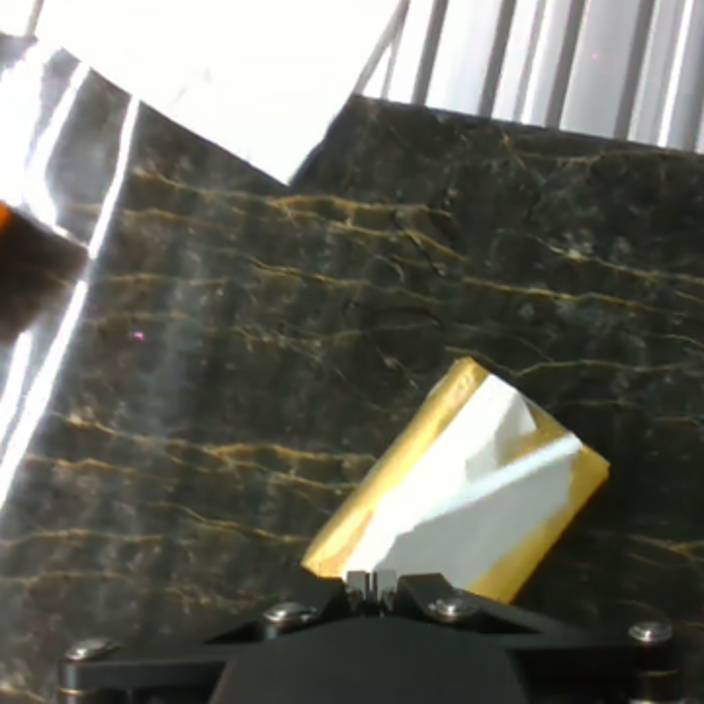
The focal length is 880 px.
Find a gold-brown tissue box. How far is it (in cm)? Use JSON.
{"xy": [470, 497], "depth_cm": 40.3}
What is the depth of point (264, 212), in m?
0.506
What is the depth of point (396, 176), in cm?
50.6
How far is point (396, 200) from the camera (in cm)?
50.4
